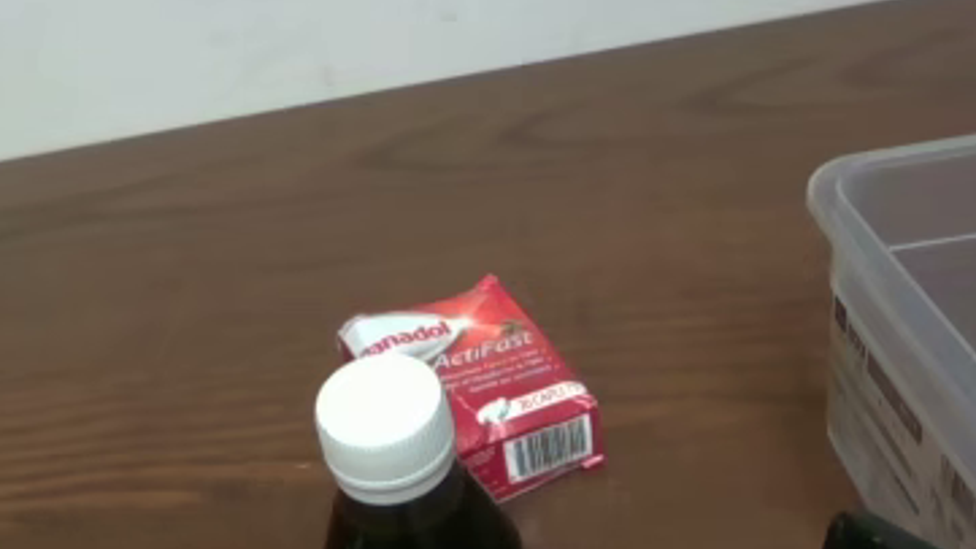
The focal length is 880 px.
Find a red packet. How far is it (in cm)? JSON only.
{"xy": [523, 401], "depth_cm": 29.6}
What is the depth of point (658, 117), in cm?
51.0
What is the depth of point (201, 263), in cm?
47.3
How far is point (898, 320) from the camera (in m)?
0.205
